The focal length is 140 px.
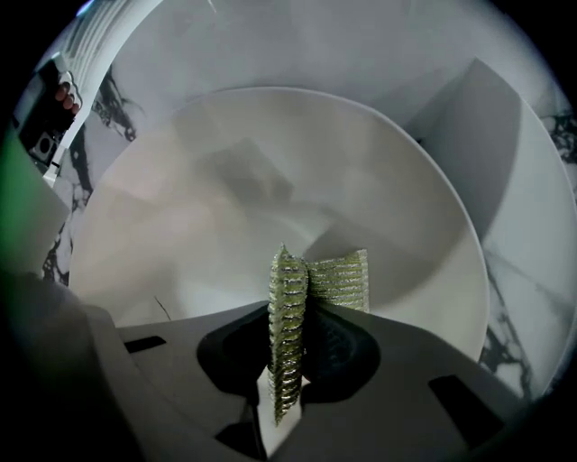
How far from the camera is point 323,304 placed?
0.089 meters

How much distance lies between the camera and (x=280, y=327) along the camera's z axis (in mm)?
76

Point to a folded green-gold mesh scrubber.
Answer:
(289, 339)

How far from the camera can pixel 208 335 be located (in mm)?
48

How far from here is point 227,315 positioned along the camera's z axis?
0.070 metres

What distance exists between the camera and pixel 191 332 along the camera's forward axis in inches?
1.83
